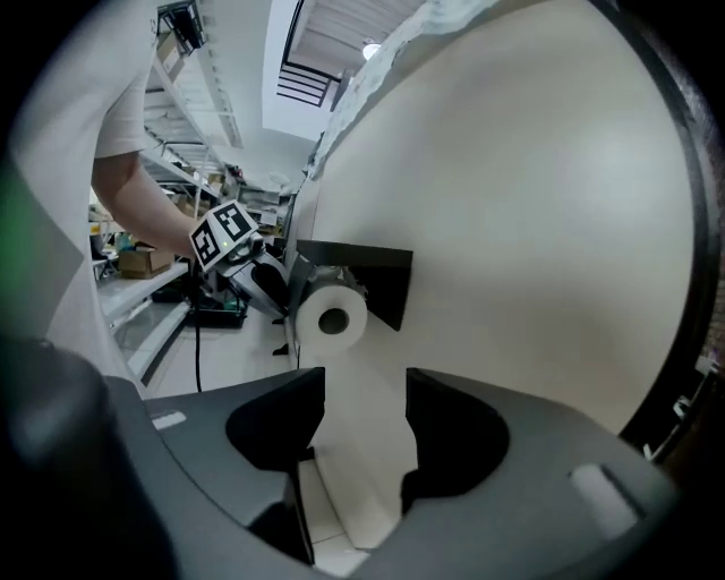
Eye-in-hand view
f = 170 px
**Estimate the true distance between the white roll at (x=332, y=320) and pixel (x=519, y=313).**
18.4 centimeters

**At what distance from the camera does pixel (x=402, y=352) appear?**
19.0 centimeters

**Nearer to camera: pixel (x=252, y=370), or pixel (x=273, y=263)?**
pixel (x=273, y=263)

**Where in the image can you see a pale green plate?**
not in view

